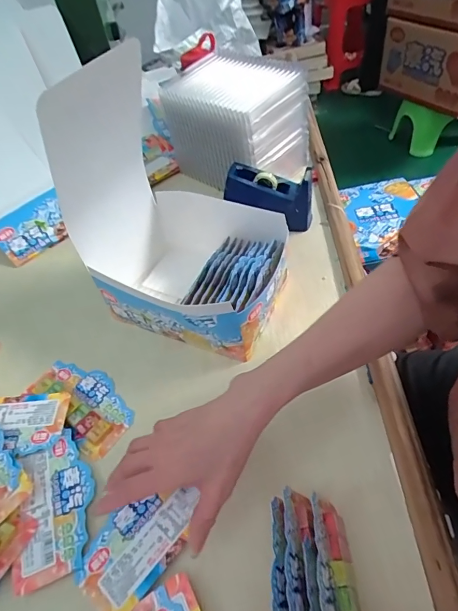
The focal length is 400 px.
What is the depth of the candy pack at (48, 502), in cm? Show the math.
Edges: (64, 429), (52, 582)
True size ~ 15.2 cm
Size in pixels = sqrt((64 - 52)**2 + (582 - 429)**2) = 153 px
Distance from the camera = focal length * true size / size in pixels = 400 * 15.2 / 153 = 39.7 cm
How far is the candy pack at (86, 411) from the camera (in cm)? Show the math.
Edges: (52, 366), (118, 439)
True size ~ 11.7 cm
Size in pixels = sqrt((118 - 52)**2 + (439 - 366)**2) = 98 px
Distance from the camera = focal length * true size / size in pixels = 400 * 11.7 / 98 = 47.8 cm
